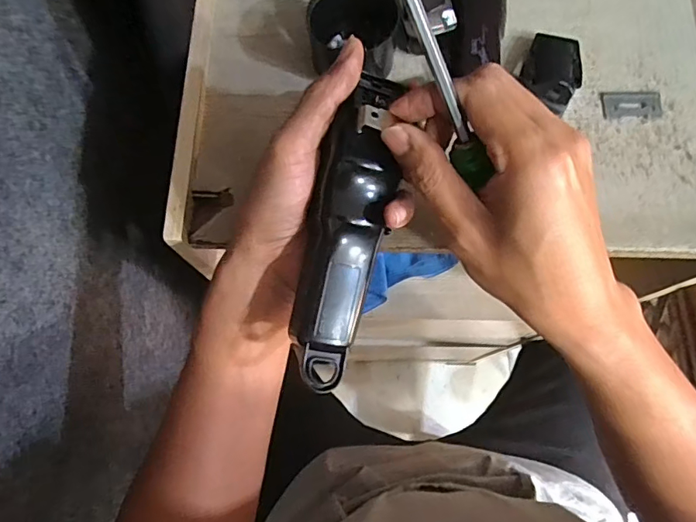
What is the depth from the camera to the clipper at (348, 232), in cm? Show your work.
Edges: (378, 78), (314, 390)
Physical size across the line of sight ~ 17.5 cm
Size in pixels = sqrt((378 - 314)**2 + (390 - 78)**2) = 318 px
Focal length ~ 500 px
Depth = focal length * physical size / size in pixels = 500 * 17.5 / 318 = 27.5 cm
